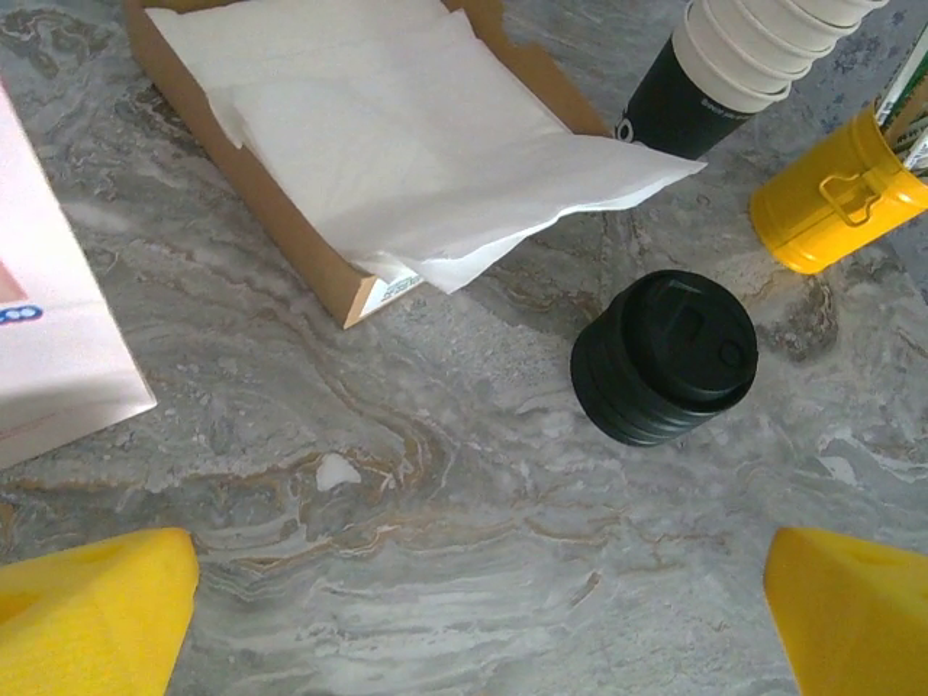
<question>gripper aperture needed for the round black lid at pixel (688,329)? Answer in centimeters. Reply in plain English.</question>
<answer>Close to 8.0 cm.</answer>
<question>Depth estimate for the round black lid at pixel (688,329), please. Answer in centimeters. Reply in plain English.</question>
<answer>That's 31.8 cm.</answer>
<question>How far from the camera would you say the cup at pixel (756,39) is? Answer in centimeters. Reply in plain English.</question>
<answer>Somewhere near 33.1 cm.</answer>
